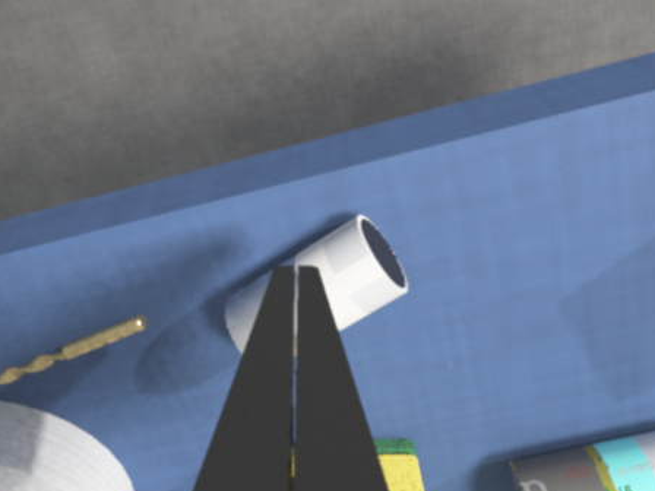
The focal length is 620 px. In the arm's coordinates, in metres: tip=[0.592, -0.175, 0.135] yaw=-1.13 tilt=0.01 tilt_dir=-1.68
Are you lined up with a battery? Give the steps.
Battery: at (345, 272)
Where the gripper would land: (296, 190)
Offset right in the image ≈ 0.014 m
Offset up in the image ≈ -0.013 m
Image right, in the arm's axes = (cos(yaw), sin(yaw)) = (cos(-1.13), sin(-1.13)) = (0.427, -0.904)
Image up, in the arm's axes = (-sin(yaw), cos(yaw)) = (0.904, 0.427)
Move = offset right × image right + offset up × image up = 0.014 × (0.427, -0.904) + (-0.013) × (0.904, 0.427) = (-0.006, -0.018) m
New position = tip + move = (0.592, -0.175) + (-0.006, -0.018) = (0.586, -0.193) m
Distance to move = √((-0.006)² + (-0.018)²) = 0.019 m
Lined up (within 0.02 m)? 0.019 < 0.02, so yes
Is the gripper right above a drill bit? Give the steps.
Drill bit: at (66, 351)
Where the gripper would land: (296, 190)
Offset right in the image ≈ -0.078 m
Offset up in the image ≈ -0.057 m
Image right, in the arm's axes = (cos(yaw), sin(yaw)) = (cos(-1.13), sin(-1.13)) = (0.427, -0.904)
Image up, in the arm's axes = (-sin(yaw), cos(yaw)) = (0.904, 0.427)
Move = offset right × image right + offset up × image up = -0.078 × (0.427, -0.904) + (-0.057) × (0.904, 0.427) = (-0.085, 0.046) m
New position = tip + move = (0.592, -0.175) + (-0.085, 0.046) = (0.507, -0.129) m
Distance to move = √((-0.085)² + 0.046²) = 0.097 m
Lined up (within 0.02 m)? 0.097 ≥ 0.02, so no
